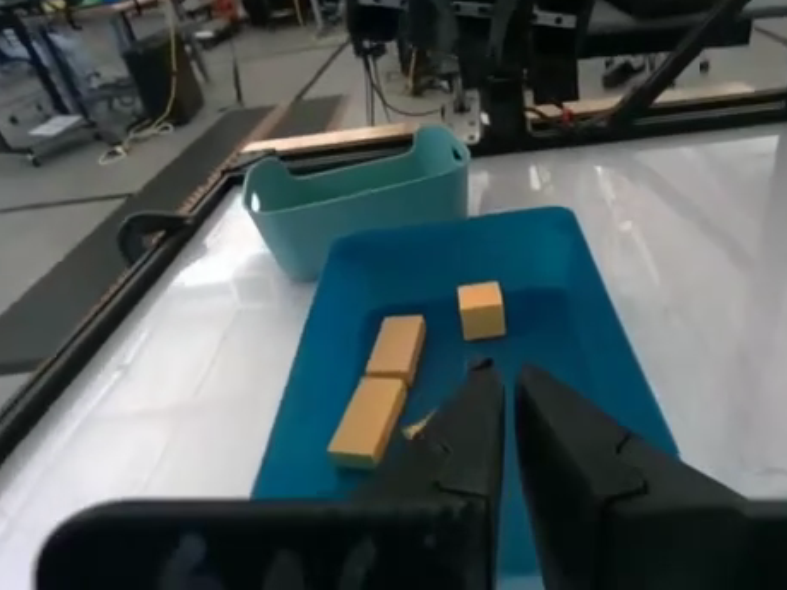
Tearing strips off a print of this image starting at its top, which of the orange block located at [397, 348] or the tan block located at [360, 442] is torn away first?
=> the orange block
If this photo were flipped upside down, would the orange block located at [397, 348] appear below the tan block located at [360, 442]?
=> yes
